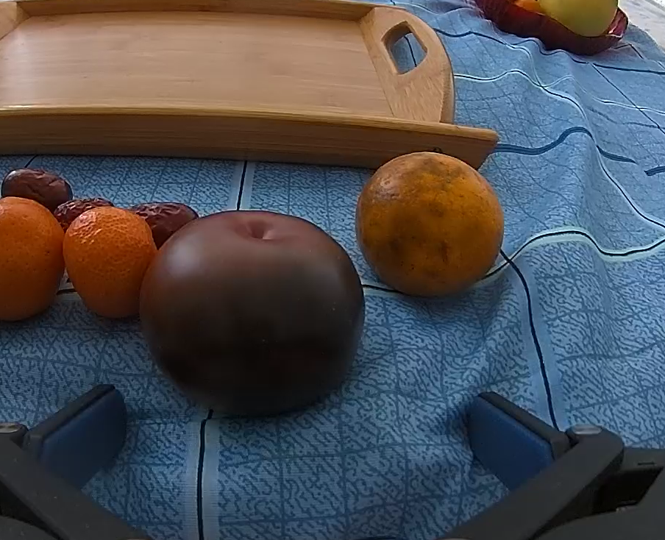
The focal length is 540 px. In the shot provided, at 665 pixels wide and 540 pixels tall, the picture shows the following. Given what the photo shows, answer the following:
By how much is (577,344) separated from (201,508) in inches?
5.04

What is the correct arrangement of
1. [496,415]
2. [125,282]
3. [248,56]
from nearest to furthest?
[496,415] < [125,282] < [248,56]

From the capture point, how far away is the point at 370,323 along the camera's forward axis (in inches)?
7.00

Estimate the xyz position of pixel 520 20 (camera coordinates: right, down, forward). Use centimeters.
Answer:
(20.3, -26.3, 51.9)

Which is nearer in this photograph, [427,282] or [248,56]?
[427,282]

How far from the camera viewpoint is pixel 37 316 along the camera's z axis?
0.166m

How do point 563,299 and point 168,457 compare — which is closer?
point 168,457

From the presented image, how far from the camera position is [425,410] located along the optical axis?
154 millimetres

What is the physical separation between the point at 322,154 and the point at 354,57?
15.0 cm

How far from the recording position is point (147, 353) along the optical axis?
16.2 cm

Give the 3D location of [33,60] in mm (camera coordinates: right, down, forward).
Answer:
(-211, -150, 329)

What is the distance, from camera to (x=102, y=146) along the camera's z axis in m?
0.246

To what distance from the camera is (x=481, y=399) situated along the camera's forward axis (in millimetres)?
145

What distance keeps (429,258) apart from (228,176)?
0.376 ft

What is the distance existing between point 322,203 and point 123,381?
4.77 inches

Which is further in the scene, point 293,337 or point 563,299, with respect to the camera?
point 563,299

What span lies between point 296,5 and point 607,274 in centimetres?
35.3

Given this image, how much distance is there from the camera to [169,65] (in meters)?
0.330

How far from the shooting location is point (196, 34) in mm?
379

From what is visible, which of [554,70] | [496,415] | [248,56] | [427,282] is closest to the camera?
[496,415]

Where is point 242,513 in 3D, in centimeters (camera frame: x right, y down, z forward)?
(-2.2, 6.2, 12.9)

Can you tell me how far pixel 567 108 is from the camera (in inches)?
13.20

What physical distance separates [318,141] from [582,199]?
0.126m
